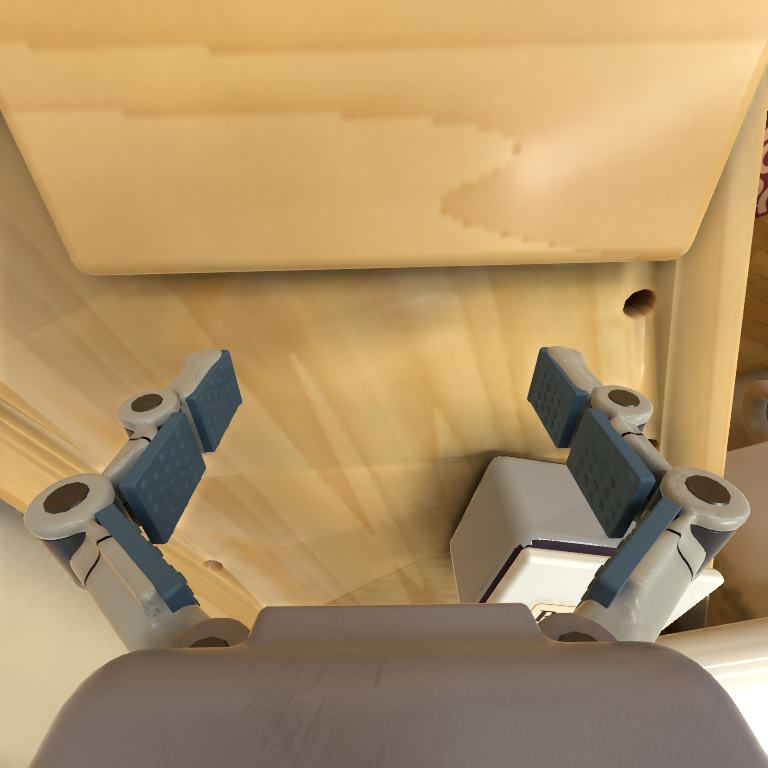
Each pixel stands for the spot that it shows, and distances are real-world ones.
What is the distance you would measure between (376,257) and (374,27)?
0.07m

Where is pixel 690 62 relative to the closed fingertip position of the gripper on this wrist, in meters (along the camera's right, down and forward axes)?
(0.098, -0.099, -0.016)

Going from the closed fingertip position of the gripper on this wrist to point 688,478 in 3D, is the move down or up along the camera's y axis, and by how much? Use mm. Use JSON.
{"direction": "down", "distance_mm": 24}

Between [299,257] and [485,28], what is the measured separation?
96 millimetres

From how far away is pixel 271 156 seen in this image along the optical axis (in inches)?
5.42

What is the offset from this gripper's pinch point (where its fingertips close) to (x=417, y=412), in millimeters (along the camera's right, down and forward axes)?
(19, 21, 87)

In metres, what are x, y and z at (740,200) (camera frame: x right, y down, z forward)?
(0.151, -0.078, 0.164)

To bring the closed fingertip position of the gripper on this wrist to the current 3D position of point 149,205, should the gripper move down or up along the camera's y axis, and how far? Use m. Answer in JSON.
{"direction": "up", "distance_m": 0.064}

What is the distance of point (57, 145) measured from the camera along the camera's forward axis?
135 mm

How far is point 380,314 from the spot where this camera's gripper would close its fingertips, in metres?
0.06

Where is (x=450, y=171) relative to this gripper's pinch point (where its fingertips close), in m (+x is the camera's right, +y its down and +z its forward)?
(0.024, -0.074, 0.001)

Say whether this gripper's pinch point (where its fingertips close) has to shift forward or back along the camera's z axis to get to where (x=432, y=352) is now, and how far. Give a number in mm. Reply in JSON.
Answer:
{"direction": "forward", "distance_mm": 64}

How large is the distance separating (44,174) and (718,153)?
243mm

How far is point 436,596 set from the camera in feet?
1.14

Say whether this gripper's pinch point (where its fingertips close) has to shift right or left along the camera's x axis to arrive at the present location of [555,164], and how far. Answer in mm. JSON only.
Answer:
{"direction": "right", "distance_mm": 62}

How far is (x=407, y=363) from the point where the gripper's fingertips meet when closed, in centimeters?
7.0

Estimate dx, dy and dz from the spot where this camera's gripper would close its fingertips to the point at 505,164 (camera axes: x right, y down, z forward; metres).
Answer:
(0.044, -0.076, 0.000)

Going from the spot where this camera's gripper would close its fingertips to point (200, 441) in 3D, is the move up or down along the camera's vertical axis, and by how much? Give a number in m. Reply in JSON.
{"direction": "down", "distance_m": 0.021}

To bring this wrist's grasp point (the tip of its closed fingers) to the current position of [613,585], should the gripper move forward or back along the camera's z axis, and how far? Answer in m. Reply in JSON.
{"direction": "back", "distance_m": 0.074}

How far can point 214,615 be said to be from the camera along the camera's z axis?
36.1 cm
